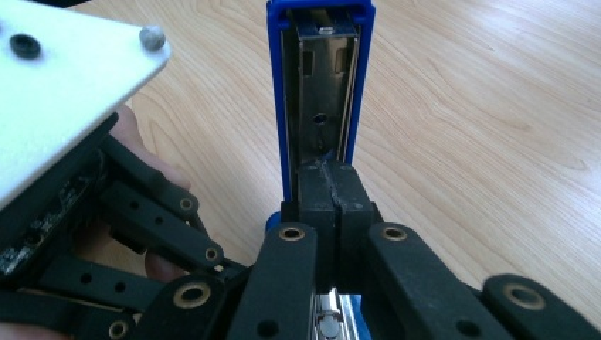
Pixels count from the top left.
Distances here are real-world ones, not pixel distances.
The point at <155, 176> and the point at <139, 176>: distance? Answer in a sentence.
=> Between the point at <155, 176> and the point at <139, 176>, the distance is 0.2 inches.
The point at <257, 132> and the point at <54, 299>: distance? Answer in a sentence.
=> Between the point at <257, 132> and the point at <54, 299>, the distance is 6.2 inches.
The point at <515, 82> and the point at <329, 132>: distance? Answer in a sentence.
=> Between the point at <515, 82> and the point at <329, 132>, the distance is 9.4 inches.
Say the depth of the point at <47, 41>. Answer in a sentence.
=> The point at <47, 41> lies at roughly 2.4 inches from the camera.
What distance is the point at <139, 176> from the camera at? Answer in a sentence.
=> Relative to the camera, the point at <139, 176> sits at a depth of 4.5 inches.
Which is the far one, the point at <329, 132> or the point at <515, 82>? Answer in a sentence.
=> Between the point at <329, 132> and the point at <515, 82>, the one lying at greater depth is the point at <515, 82>.
